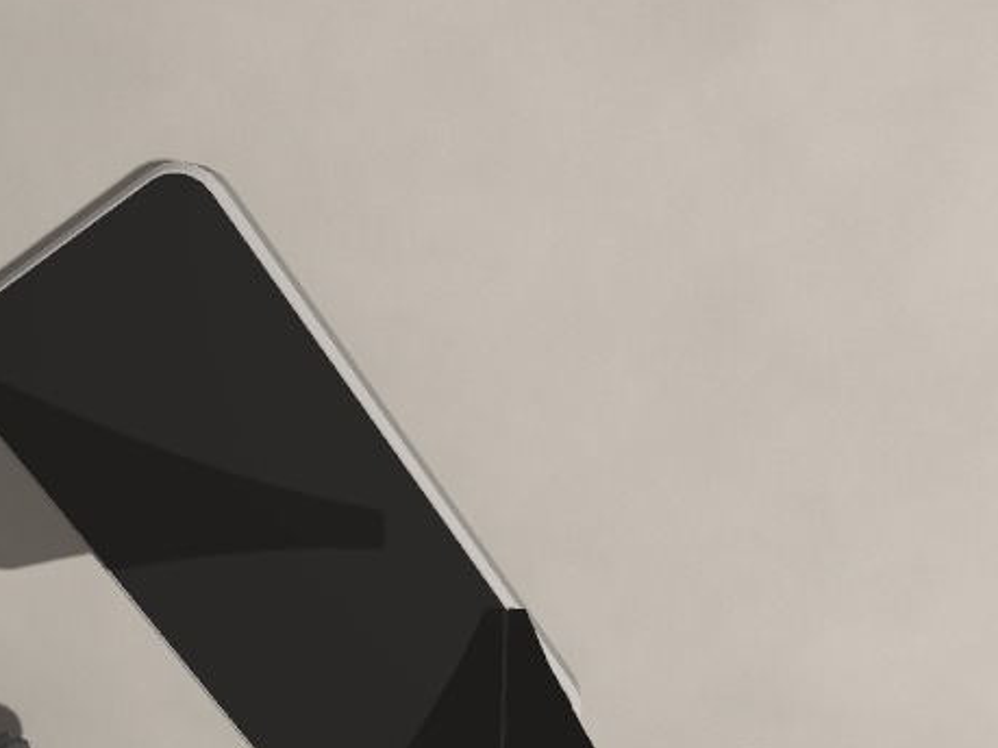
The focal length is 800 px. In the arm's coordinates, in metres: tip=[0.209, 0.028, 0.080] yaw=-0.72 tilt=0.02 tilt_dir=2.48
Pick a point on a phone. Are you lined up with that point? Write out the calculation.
Phone: pixel (238, 481)
Where the gripper would land: (512, 526)
Error right in the image ≈ -0.057 m
Error up in the image ≈ 0.012 m
Image right, in the arm's axes = (cos(yaw), sin(yaw)) = (cos(-0.72), sin(-0.72)) = (0.752, -0.659)
Image up, in the arm's axes = (-sin(yaw), cos(yaw)) = (0.659, 0.752)
Move = error right × image right + error up × image up = -0.057 × (0.752, -0.659) + 0.012 × (0.659, 0.752) = (-0.035, 0.047) m
New position = tip + move = (0.209, 0.028) + (-0.035, 0.047) = (0.174, 0.075) m
Distance to move = √((-0.035)² + 0.047²) = 0.059 m
Lined up (within 0.02 m)? 0.059 ≥ 0.02, so no
